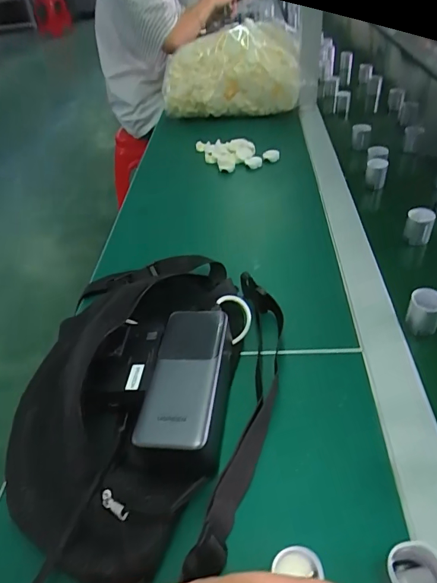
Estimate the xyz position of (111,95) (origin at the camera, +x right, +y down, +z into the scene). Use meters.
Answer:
(-0.324, -0.595, 1.292)

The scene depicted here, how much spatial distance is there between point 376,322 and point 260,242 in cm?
34.5

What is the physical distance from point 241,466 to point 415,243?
1.203 feet

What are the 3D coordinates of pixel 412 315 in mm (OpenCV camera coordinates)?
(187, 23, 408)

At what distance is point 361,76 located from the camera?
1.000 m

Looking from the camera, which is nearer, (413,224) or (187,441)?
(187,441)

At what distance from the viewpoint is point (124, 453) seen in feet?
1.070

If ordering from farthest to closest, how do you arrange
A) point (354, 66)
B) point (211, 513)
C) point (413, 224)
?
point (354, 66) → point (413, 224) → point (211, 513)

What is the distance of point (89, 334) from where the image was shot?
15.10 inches

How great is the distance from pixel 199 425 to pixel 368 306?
25.5 cm

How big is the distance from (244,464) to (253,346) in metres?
0.124

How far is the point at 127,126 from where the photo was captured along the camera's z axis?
1404mm

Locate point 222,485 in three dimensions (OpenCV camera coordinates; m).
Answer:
(0.003, 0.132, 0.288)

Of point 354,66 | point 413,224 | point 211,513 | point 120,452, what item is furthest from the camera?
point 354,66

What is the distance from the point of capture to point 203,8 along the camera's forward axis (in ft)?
4.054

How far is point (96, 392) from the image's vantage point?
0.345 metres

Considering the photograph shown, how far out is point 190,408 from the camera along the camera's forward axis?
0.303 m

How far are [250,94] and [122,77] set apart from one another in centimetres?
65.3

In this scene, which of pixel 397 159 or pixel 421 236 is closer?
pixel 421 236

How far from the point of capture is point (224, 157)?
71.2cm

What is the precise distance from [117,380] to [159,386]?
0.145 ft

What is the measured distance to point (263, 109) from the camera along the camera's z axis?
839 mm
